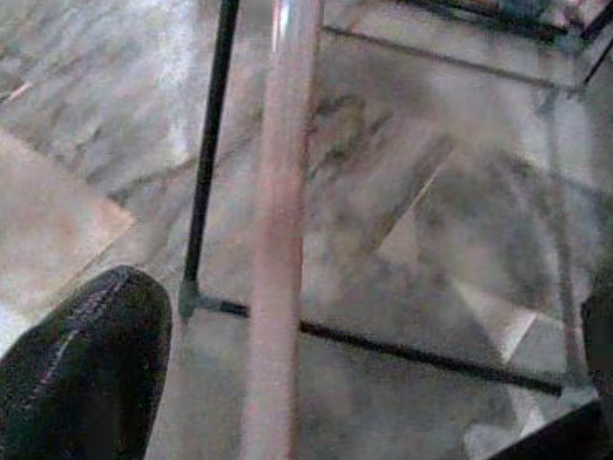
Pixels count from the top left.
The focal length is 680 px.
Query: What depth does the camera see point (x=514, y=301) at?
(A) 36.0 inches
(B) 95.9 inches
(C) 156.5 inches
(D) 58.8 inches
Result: (A)
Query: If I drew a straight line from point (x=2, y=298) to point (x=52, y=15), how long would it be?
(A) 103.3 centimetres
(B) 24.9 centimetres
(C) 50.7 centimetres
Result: (C)
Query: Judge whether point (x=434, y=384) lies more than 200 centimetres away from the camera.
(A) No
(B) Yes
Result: (A)
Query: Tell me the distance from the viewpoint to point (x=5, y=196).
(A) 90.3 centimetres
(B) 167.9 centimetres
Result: (A)
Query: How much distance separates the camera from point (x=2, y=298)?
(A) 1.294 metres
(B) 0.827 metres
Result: (B)
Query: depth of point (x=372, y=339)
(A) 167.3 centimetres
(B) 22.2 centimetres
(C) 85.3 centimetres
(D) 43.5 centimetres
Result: (C)
